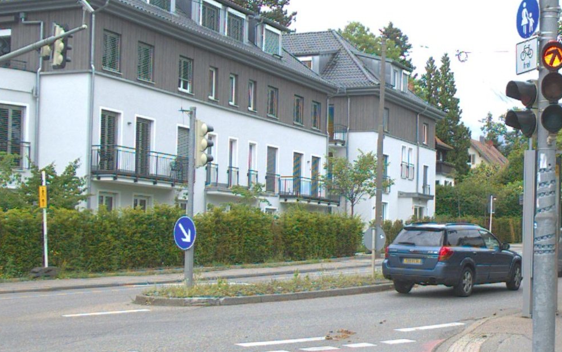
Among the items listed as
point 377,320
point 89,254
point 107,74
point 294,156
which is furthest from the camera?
point 294,156

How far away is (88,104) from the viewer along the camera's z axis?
3640 centimetres

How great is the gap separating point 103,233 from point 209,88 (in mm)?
15255

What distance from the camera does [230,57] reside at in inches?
1764

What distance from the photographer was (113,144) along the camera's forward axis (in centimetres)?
3797

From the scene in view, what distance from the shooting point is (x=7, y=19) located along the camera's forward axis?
3842 centimetres

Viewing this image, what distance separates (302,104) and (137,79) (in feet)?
48.2

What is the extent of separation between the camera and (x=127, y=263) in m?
30.1

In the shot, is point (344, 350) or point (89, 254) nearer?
point (344, 350)

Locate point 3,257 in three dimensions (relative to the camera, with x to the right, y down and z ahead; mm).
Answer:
(-7955, 2258, 27471)

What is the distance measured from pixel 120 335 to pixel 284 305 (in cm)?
504

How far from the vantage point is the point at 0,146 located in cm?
3670

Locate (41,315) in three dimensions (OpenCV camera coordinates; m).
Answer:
(-3.94, 2.21, 15.66)

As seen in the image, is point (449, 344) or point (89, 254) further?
point (89, 254)

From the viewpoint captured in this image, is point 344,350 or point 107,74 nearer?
point 344,350

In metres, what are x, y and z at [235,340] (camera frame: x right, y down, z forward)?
(-0.60, 2.06, 12.09)

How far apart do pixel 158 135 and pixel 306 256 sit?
27.4 feet

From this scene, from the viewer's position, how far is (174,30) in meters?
40.4

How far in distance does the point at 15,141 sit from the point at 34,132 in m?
0.81

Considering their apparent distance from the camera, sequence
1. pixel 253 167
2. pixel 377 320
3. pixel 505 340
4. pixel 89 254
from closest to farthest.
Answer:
pixel 505 340, pixel 377 320, pixel 89 254, pixel 253 167

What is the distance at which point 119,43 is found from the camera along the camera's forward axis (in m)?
38.4

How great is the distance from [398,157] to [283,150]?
15028 mm

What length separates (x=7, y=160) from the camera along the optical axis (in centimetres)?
3406
